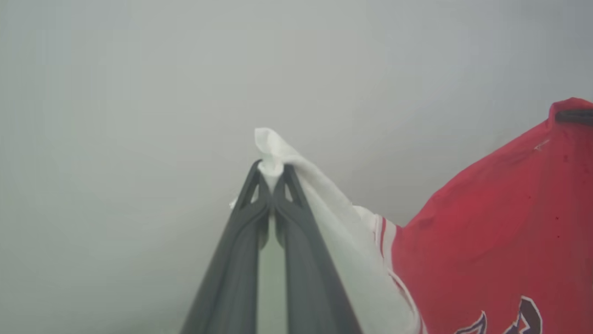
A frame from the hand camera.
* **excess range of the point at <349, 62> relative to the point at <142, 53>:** 106 mm
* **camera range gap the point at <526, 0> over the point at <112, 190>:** 79 mm
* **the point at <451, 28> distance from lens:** 533 mm
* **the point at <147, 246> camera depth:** 517 mm
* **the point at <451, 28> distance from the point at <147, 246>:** 747 mm
